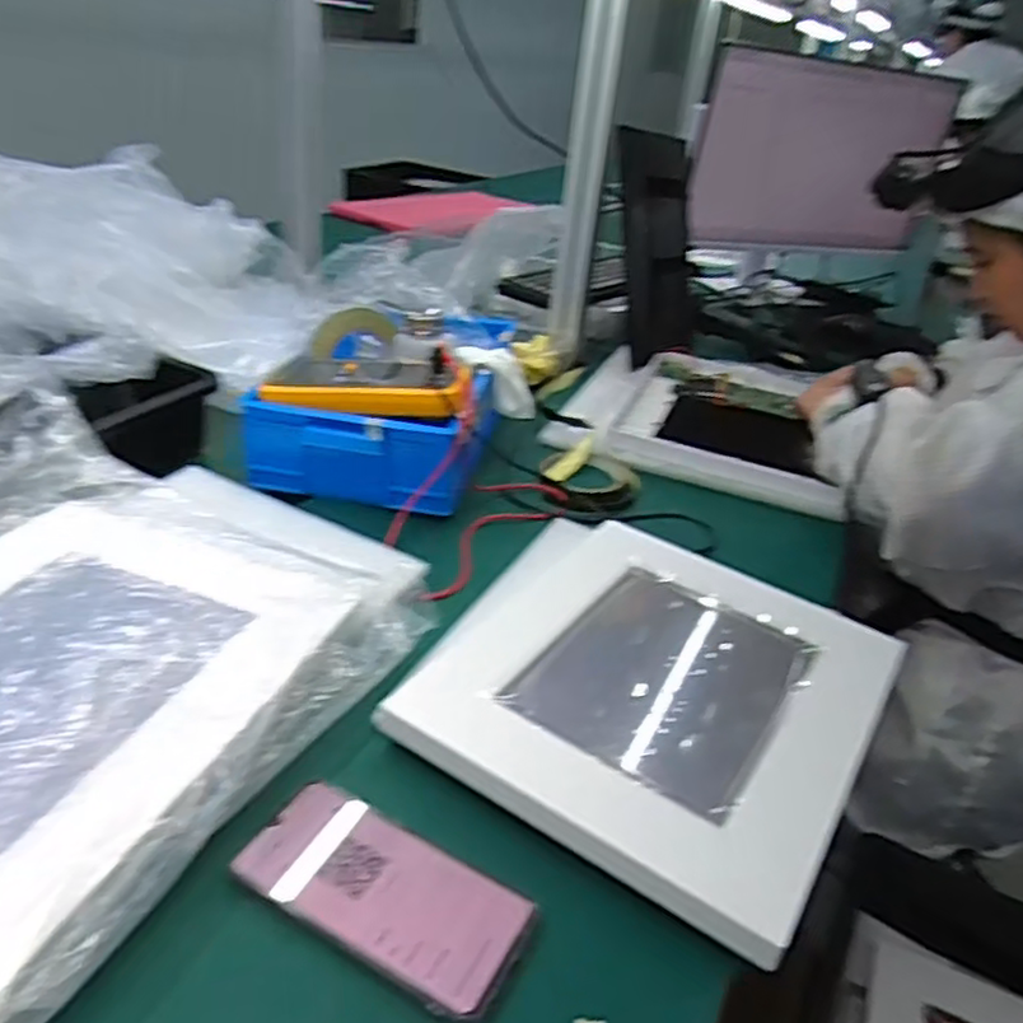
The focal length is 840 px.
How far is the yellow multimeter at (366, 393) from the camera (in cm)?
74.1
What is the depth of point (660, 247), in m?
1.127
